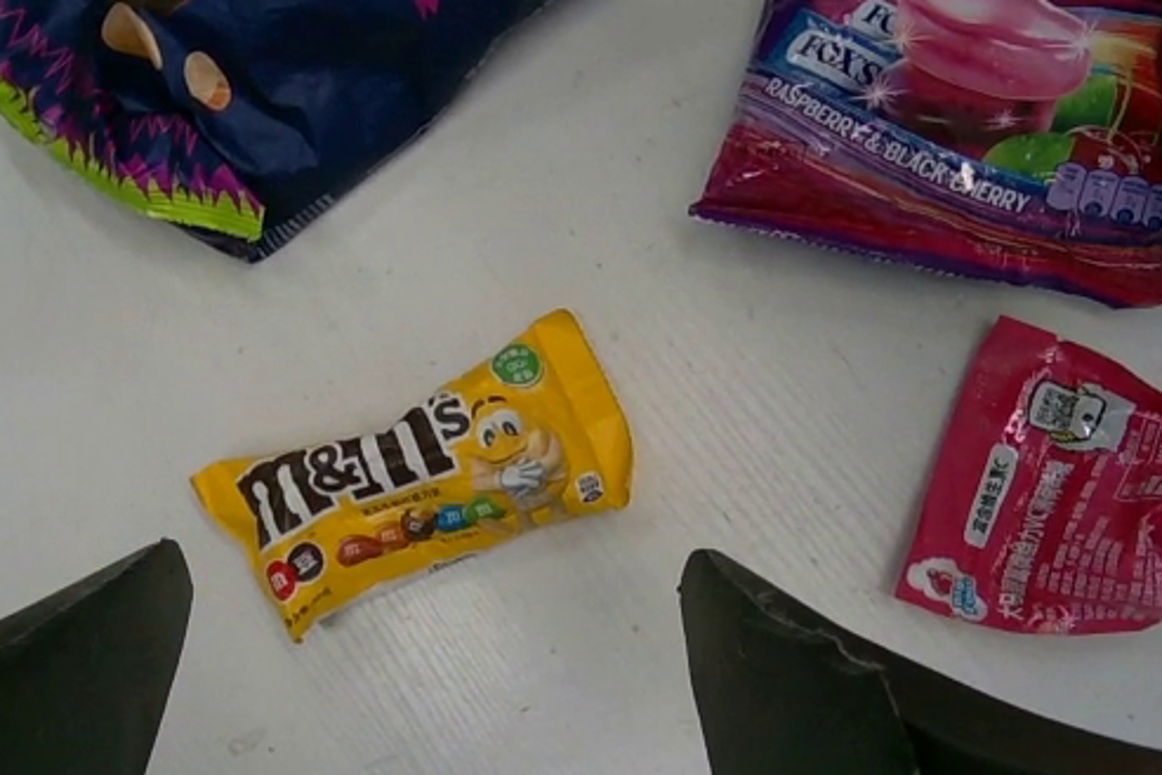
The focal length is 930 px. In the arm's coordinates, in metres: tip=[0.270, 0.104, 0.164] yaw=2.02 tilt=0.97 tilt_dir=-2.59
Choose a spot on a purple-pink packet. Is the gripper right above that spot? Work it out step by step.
Purple-pink packet: pixel (969, 78)
Where the gripper would land: (527, 556)
Offset right in the image ≈ 0.125 m
Offset up in the image ≈ 0.131 m
Image right, in the arm's axes = (cos(yaw), sin(yaw)) = (cos(2.02), sin(2.02)) = (-0.434, 0.901)
Image up, in the arm's axes = (-sin(yaw), cos(yaw)) = (-0.901, -0.434)
Move = offset right × image right + offset up × image up = 0.125 × (-0.434, 0.901) + 0.131 × (-0.901, -0.434) = (-0.172, 0.056) m
Goal = tip + move = (0.270, 0.104) + (-0.172, 0.056) = (0.098, 0.160) m
Length of the move = √((-0.172)² + 0.056²) = 0.181 m
Lined up (within 0.02 m)? 0.181 ≥ 0.02, so no
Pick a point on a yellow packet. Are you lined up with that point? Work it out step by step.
Yellow packet: pixel (416, 472)
Where the gripper would land: (527, 556)
Offset right in the image ≈ -0.030 m
Offset up in the image ≈ 0.026 m
Image right, in the arm's axes = (cos(yaw), sin(yaw)) = (cos(2.02), sin(2.02)) = (-0.434, 0.901)
Image up, in the arm's axes = (-sin(yaw), cos(yaw)) = (-0.901, -0.434)
Move = offset right × image right + offset up × image up = -0.030 × (-0.434, 0.901) + 0.026 × (-0.901, -0.434) = (-0.010, -0.038) m
Goal = tip + move = (0.270, 0.104) + (-0.010, -0.038) = (0.260, 0.066) m
Length of the move = √((-0.010)² + (-0.038)²) = 0.039 m
Lined up (within 0.02 m)? 0.039 ≥ 0.02, so no
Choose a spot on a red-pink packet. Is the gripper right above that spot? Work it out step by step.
Red-pink packet: pixel (1073, 477)
Where the gripper would land: (527, 556)
Offset right in the image ≈ 0.159 m
Offset up in the image ≈ 0.024 m
Image right, in the arm's axes = (cos(yaw), sin(yaw)) = (cos(2.02), sin(2.02)) = (-0.434, 0.901)
Image up, in the arm's axes = (-sin(yaw), cos(yaw)) = (-0.901, -0.434)
Move = offset right × image right + offset up × image up = 0.159 × (-0.434, 0.901) + 0.024 × (-0.901, -0.434) = (-0.091, 0.133) m
Goal = tip + move = (0.270, 0.104) + (-0.091, 0.133) = (0.179, 0.237) m
Length of the move = √((-0.091)² + 0.133²) = 0.161 m
Lined up (within 0.02 m)? 0.161 ≥ 0.02, so no
